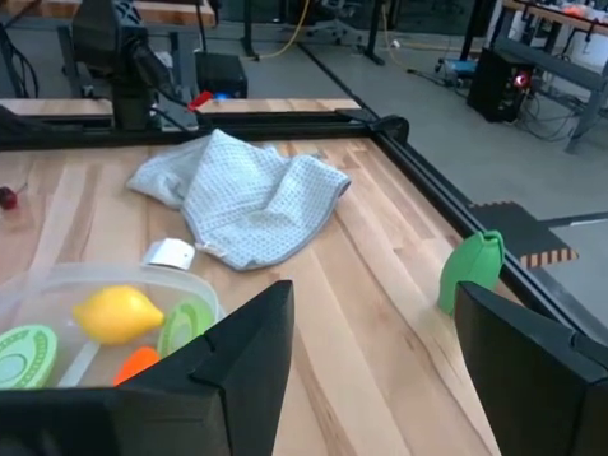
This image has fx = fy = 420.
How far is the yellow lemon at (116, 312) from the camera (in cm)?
31.1
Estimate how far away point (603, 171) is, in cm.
305.0
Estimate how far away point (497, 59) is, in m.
3.389
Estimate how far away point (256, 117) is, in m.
0.688
